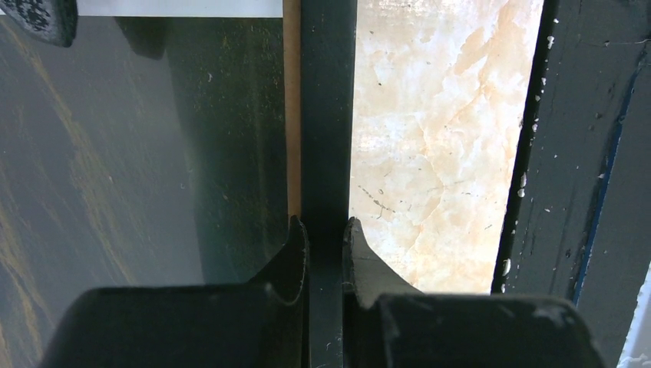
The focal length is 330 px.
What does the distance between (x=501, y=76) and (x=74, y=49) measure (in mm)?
251

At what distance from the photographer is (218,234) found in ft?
0.715

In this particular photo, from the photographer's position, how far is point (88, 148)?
194 millimetres

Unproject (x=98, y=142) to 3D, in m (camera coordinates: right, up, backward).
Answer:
(-0.137, 0.024, -0.194)

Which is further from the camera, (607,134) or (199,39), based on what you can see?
(607,134)

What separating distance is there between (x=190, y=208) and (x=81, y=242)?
0.233ft

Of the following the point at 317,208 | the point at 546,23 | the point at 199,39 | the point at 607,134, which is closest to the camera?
the point at 317,208

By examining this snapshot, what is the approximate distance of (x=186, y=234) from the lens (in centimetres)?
21.5

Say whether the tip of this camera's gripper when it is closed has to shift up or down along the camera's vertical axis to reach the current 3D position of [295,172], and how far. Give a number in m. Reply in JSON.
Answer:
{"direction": "up", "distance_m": 0.024}

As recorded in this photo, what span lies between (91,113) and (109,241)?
81 millimetres

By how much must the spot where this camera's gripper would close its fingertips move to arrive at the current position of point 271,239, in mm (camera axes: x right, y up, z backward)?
(-40, -18, -74)

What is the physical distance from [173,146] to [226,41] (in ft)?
0.229

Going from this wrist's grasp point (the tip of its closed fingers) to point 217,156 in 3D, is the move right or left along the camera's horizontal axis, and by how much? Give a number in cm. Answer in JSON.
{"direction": "left", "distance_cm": 7.0}

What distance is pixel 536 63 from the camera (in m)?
0.210

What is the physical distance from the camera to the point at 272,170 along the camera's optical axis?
0.209 meters

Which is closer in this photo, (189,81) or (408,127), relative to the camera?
(189,81)

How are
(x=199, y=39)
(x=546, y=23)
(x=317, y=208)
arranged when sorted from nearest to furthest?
(x=317, y=208) → (x=199, y=39) → (x=546, y=23)

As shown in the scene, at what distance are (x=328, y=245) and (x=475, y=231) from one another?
0.468 ft

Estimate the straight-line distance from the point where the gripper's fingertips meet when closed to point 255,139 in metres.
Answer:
0.085

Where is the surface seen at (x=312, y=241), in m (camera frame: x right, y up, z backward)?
(-0.008, -0.024, -0.142)

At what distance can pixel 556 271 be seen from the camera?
0.252m

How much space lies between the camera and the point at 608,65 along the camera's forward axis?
8.34 inches

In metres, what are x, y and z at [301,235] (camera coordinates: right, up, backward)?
(-0.011, -0.019, -0.123)

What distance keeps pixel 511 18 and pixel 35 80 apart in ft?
0.912

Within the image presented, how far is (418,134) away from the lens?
0.703 ft

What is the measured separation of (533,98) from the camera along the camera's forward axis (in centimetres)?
21.6

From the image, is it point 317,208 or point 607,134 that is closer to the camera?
point 317,208
